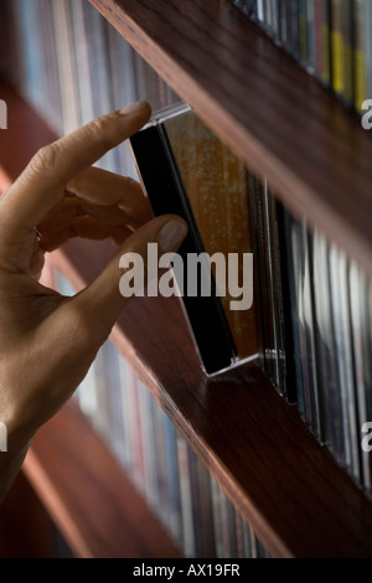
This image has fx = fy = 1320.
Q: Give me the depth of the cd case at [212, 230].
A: Along the camera's viewing axis, the cd case at [212, 230] is 61.4 cm out.
